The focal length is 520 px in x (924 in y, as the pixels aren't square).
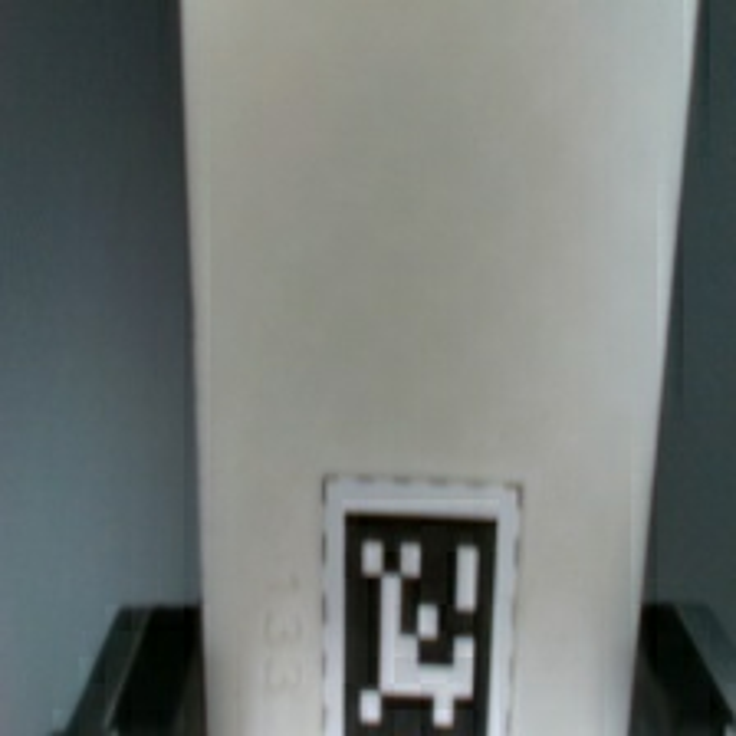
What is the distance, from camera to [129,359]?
0.124 m

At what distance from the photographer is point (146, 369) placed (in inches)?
4.91

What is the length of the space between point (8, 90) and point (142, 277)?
0.037 m

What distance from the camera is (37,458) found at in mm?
126

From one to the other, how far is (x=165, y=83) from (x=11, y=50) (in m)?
0.034

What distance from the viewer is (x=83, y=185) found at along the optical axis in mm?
119

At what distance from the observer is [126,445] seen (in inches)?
5.01

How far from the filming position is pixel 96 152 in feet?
0.389

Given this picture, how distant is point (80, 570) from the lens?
13.2 centimetres

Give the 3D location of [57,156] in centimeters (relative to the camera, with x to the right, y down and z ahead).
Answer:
(-7.2, -2.6, 11.9)

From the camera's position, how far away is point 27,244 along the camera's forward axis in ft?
0.394

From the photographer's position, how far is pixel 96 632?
0.136 metres

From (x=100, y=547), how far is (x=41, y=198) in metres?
0.049

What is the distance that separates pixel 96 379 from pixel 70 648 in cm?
4.4

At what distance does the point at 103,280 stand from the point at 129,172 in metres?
0.016

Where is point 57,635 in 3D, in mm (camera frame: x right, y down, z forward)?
(-82, 40, 135)

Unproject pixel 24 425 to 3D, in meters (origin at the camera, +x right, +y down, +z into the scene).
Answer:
(-0.084, 0.009, 0.125)
